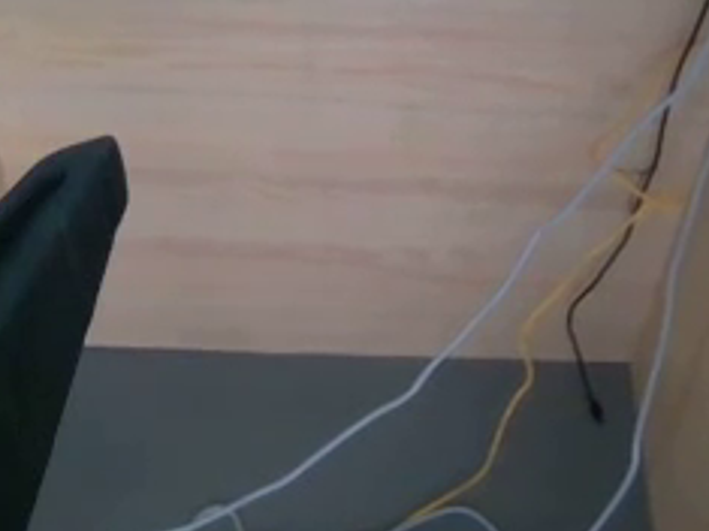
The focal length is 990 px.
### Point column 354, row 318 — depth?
1.25 m

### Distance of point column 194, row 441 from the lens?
1.23 m

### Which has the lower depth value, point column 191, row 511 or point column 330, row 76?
point column 330, row 76

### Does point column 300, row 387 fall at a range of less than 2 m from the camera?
yes

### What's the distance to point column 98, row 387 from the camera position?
1.28 m

